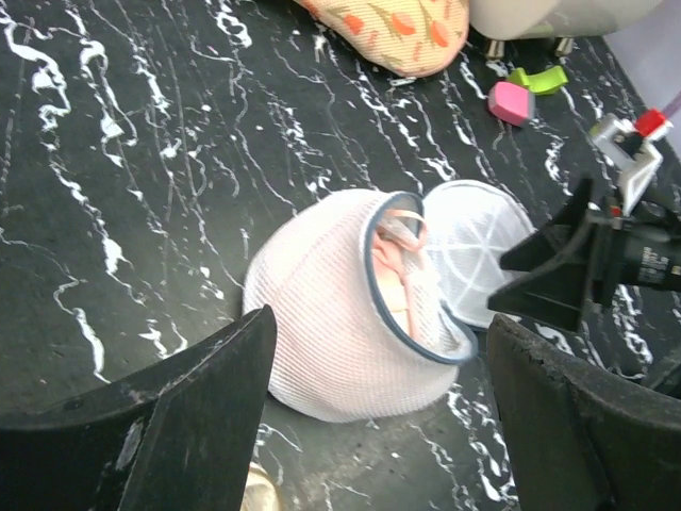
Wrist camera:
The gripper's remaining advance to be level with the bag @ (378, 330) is 6.8 cm.
